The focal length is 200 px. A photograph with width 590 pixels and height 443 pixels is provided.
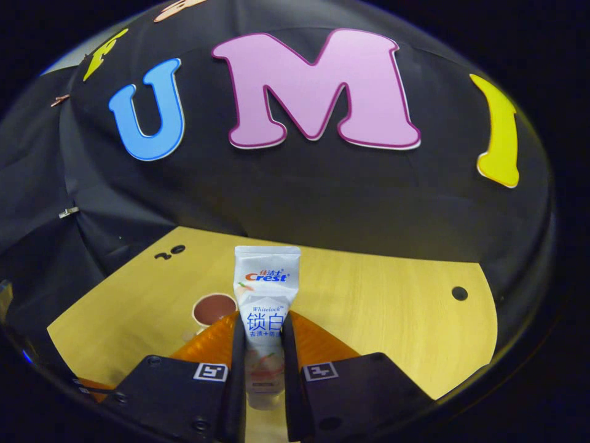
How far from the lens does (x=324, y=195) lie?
1.371 feet

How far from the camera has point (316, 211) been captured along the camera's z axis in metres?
0.46

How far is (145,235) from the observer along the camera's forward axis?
25.62 inches

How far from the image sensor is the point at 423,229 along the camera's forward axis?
398 millimetres

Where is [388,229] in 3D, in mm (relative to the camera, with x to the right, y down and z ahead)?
(222, 20, 429)

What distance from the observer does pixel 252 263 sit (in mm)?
133

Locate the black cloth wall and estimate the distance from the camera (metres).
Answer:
[298, 203], 0.451 metres

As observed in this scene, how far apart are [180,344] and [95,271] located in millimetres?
736

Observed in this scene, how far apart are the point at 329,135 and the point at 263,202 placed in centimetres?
24.0

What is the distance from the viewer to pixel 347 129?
1.024ft

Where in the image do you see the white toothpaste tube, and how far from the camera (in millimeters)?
(266,295), 120 millimeters

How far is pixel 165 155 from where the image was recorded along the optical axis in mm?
418

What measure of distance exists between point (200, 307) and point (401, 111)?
510 mm

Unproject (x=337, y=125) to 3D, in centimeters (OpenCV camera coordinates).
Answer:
(8.3, -19.4, 31.2)

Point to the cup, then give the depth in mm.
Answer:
(213, 309), 277 mm

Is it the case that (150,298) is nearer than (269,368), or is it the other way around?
(269,368)

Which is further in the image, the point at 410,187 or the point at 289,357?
the point at 410,187

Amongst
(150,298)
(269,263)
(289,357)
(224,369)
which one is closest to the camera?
(224,369)

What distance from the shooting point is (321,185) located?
404 millimetres

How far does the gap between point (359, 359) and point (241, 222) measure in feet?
1.73
